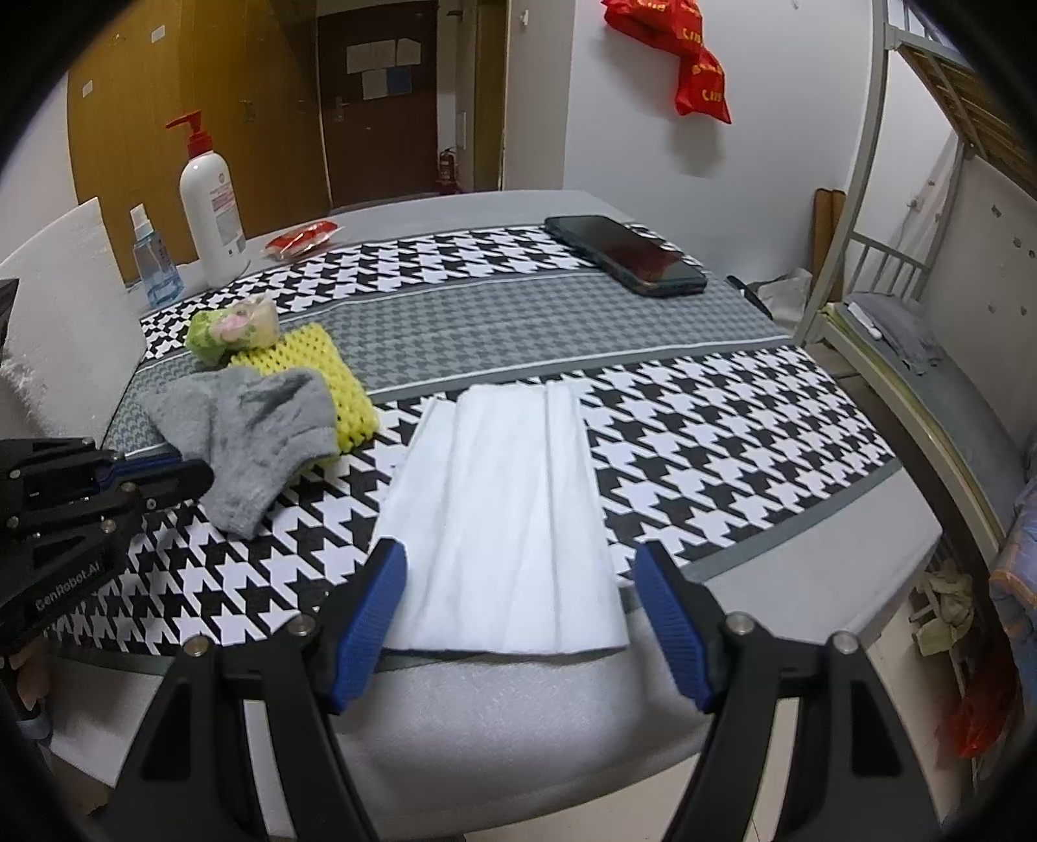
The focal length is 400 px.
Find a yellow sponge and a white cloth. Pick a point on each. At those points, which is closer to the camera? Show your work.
Yellow sponge: pixel (308, 346), depth ≈ 20.6 cm
White cloth: pixel (491, 507), depth ≈ 14.5 cm
Depths: 14.5 < 20.6
Answer: white cloth
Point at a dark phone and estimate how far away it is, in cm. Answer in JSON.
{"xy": [646, 267], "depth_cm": 28.4}
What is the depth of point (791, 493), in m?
0.16
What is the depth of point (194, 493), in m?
0.14
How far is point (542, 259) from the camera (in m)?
0.31
